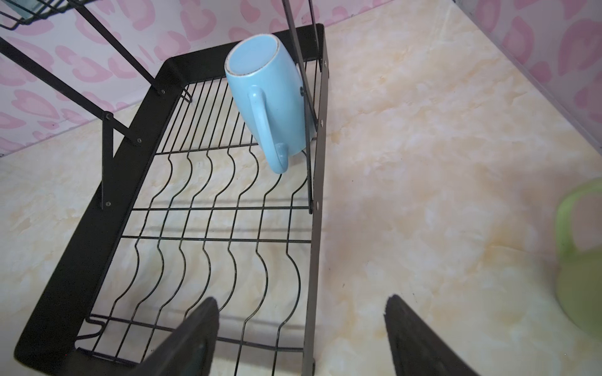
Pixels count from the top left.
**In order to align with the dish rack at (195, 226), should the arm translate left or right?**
left

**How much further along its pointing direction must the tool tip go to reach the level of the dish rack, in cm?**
about 16.1 cm

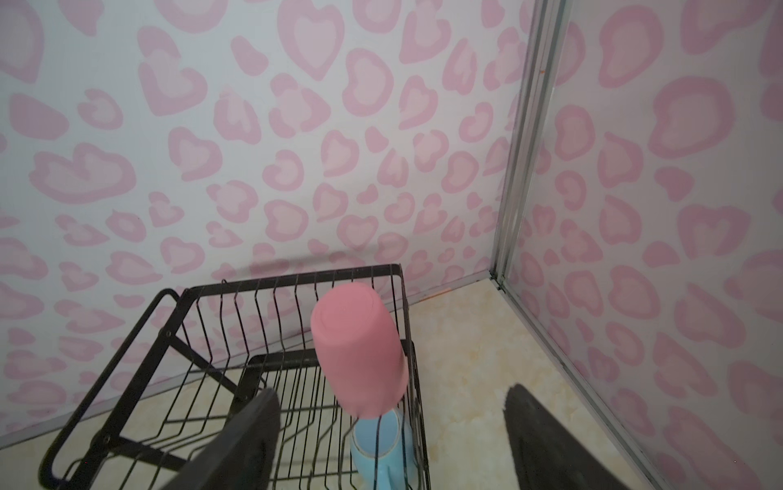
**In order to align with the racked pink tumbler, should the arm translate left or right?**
left

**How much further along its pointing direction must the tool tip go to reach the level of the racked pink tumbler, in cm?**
about 9.2 cm

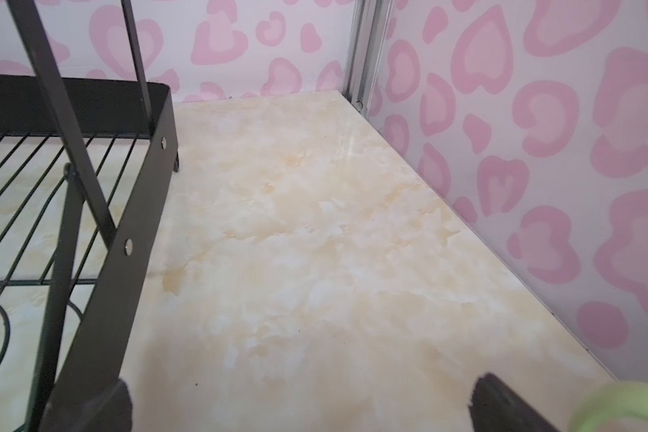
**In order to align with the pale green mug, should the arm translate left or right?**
right

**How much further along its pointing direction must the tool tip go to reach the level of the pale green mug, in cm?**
about 1.2 cm

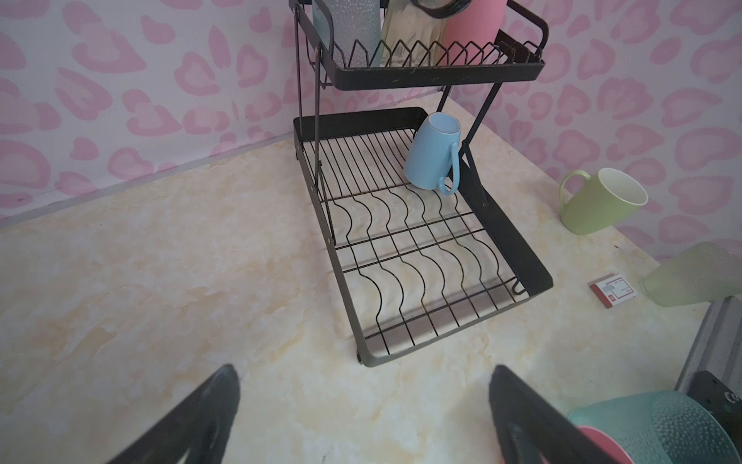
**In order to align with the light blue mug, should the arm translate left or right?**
right

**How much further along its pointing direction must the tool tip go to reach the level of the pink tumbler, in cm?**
about 32.4 cm

